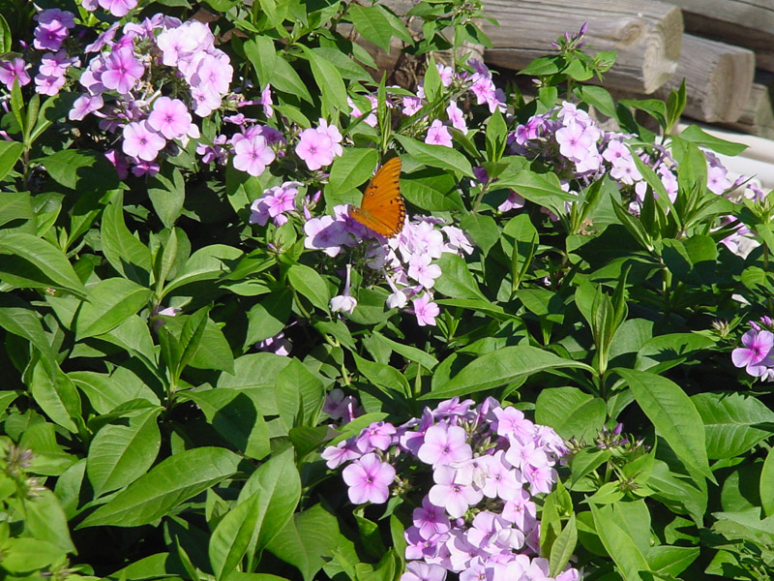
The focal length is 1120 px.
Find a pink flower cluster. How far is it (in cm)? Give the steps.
Pixel: (391, 258)
Endpoints: (304, 230), (439, 271)
Span in the image = √((439 - 304)² + (271 - 230)²) = 141 px
Physical span ≈ 8.8 cm
Depth = focal length · physical span / span in the image = 1120 · 8.8 / 141 = 69.9 cm
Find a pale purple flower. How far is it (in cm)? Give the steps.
Pixel: (369, 479)
Endpoints: (348, 494), (390, 465)
Span in the image = √((390 - 348)² + (494 - 465)²) = 51 px
Physical span ≈ 2.7 cm
Depth = focal length · physical span / span in the image = 1120 · 2.7 / 51 = 59.3 cm
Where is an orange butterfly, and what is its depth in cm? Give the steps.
Pixel: (382, 201)
Endpoints: (377, 233), (392, 158)
Span in the image = √((392 - 377)² + (233 - 158)²) = 76 px
Physical span ≈ 4.6 cm
Depth = focal length · physical span / span in the image = 1120 · 4.6 / 76 = 67.8 cm
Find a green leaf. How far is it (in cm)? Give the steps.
Pixel: (500, 370)
Endpoints: (421, 397), (585, 364)
Span in the image = √((585 - 421)² + (397 - 364)²) = 167 px
Physical span ≈ 9.3 cm
Depth = focal length · physical span / span in the image = 1120 · 9.3 / 167 = 62.4 cm
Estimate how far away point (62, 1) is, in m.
0.777
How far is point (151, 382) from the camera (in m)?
0.651
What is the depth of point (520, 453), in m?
0.582
